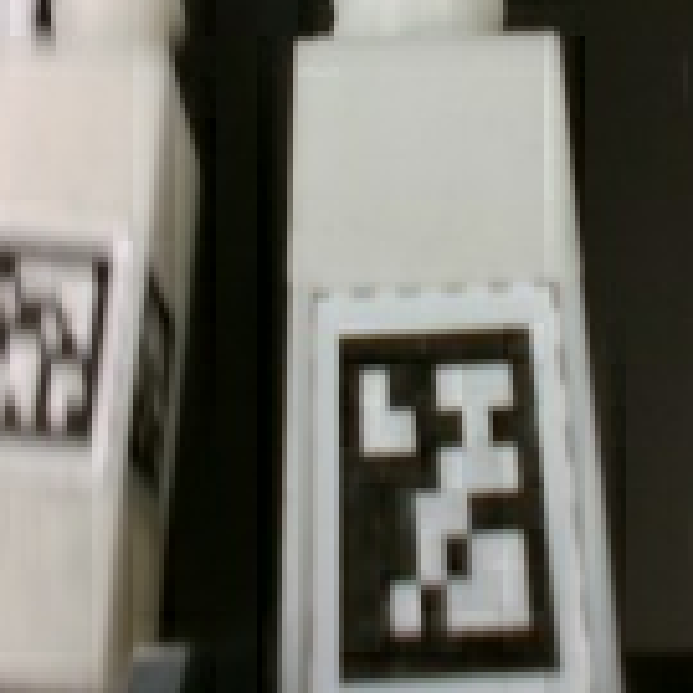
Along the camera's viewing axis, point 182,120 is 150 mm out.
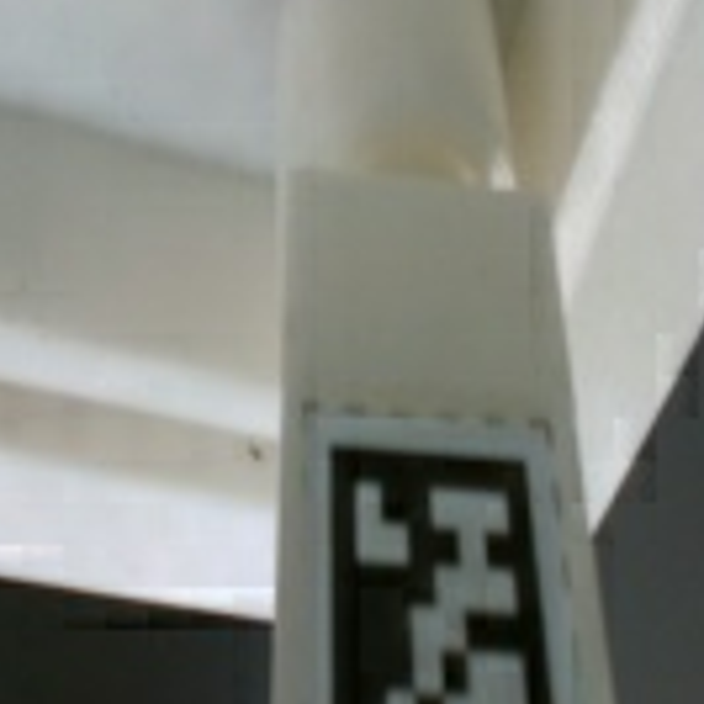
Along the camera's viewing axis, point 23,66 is 129 mm out.
